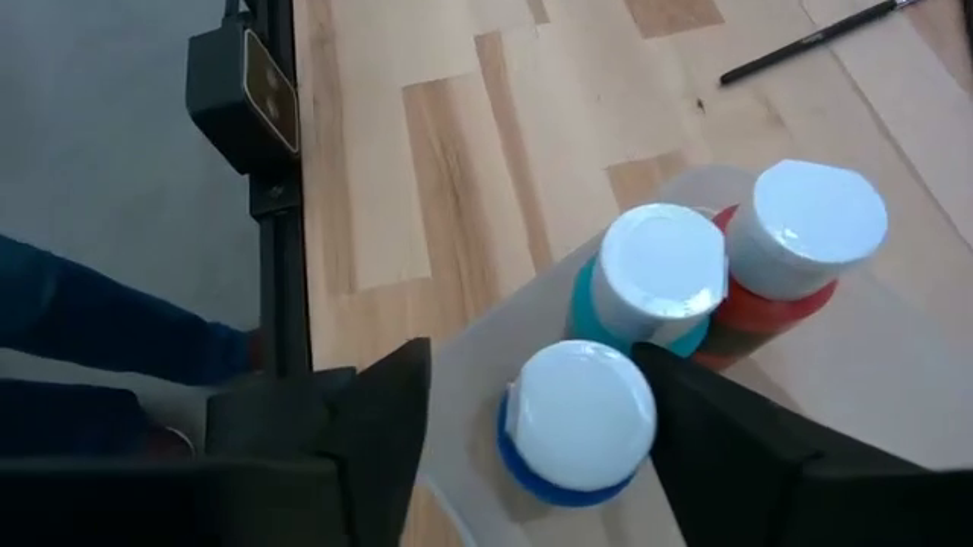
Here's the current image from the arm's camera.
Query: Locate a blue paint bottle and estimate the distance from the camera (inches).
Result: (576, 423), 3 in
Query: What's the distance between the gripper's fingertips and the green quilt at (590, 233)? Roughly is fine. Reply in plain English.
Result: No green quilt in view, so I can't say.
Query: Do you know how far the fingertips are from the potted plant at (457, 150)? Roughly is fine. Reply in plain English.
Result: I don't see any potted plant in this image.
